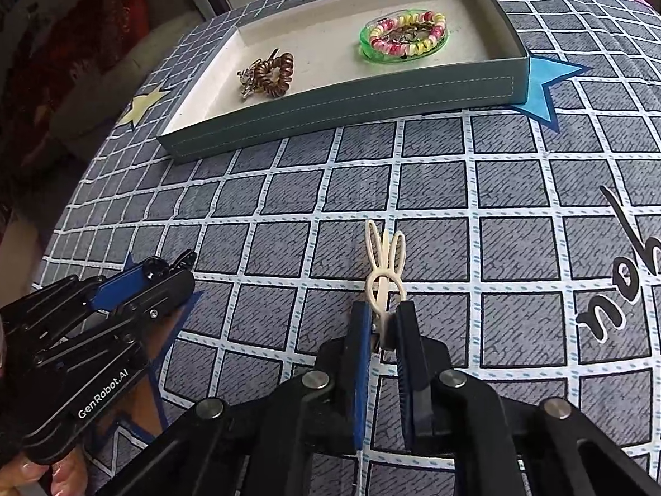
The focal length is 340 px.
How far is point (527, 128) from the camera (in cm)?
19.1
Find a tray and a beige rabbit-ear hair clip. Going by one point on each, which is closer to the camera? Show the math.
Tray: pixel (345, 110), depth: about 21.9 cm
Beige rabbit-ear hair clip: pixel (384, 264), depth: about 15.1 cm
Comparison: 15.1 < 21.9
Closer: beige rabbit-ear hair clip
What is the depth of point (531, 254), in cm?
15.1
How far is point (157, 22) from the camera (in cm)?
120.3
